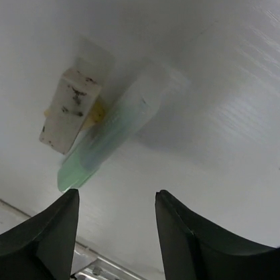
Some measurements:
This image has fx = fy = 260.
<question>Determine whether the gripper is lined up with the beige speckled eraser at <70, 110> to a tolerance of 2.2 centimeters. Reply YES or NO.</question>
<answer>NO</answer>
<question>Give me the side offset to the translucent green marker at <103, 136>, measured from the fingertips. Use a full sentence.</question>
<answer>Compared with the fingertips, the translucent green marker at <103, 136> sits off to the side by 0.8 centimeters left.</answer>
<question>What distance along the pointing axis separates the jaws from the translucent green marker at <103, 136>? Use a full sentence.</question>
<answer>The gripper's remaining advance to be level with the translucent green marker at <103, 136> is 3.6 centimeters.</answer>
<question>Advance the TCP 8 centimeters along its approach direction: would it remain short of the beige speckled eraser at <70, 110>? Reply YES or NO.</question>
<answer>NO</answer>
